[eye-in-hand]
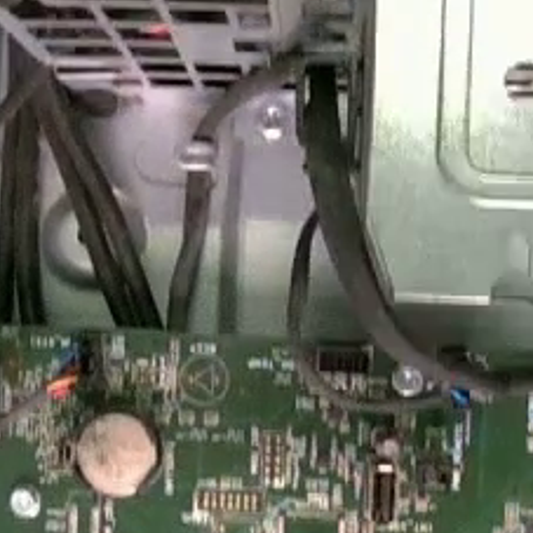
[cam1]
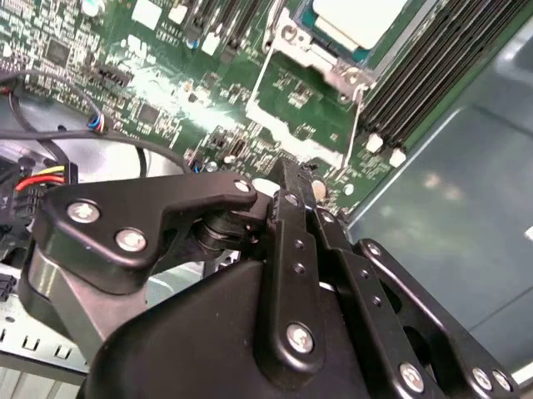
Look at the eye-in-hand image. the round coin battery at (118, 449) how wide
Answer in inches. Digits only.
0.8
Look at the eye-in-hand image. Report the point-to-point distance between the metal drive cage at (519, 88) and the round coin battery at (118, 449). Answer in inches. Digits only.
5.1
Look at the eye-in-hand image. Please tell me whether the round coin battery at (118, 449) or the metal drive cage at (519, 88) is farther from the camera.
round coin battery
